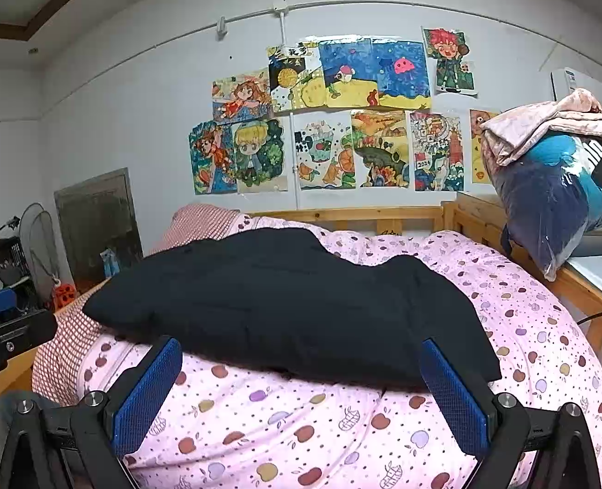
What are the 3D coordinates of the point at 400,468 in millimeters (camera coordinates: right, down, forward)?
(89, 196, 181)

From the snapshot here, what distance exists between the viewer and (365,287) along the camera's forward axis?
309 mm

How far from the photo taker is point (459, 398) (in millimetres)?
69

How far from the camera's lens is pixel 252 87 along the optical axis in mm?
1216

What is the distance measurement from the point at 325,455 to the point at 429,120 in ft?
4.366

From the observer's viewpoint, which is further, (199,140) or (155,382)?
(199,140)

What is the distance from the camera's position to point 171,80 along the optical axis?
1.256 meters

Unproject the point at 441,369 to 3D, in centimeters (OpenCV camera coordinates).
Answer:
(5.0, 4.4, 8.5)

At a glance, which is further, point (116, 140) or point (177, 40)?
point (116, 140)

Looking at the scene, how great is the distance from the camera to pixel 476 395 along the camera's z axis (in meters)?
0.065

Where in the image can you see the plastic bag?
(563,203)

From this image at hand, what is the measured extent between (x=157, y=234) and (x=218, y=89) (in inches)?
35.27

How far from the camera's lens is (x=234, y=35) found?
114.1 centimetres

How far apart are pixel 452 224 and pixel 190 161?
4.346 ft

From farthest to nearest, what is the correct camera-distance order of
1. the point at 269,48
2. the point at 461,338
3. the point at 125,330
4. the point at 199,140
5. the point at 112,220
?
the point at 112,220
the point at 199,140
the point at 269,48
the point at 125,330
the point at 461,338

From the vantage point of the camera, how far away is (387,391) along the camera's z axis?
267mm

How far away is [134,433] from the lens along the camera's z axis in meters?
0.060

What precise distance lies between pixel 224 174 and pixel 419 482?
55.56 inches
